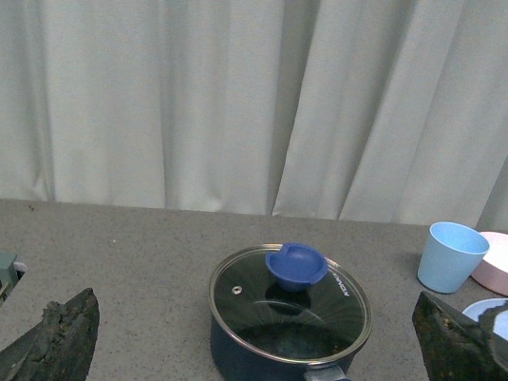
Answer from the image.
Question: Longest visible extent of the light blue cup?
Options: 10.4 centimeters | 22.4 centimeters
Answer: 10.4 centimeters

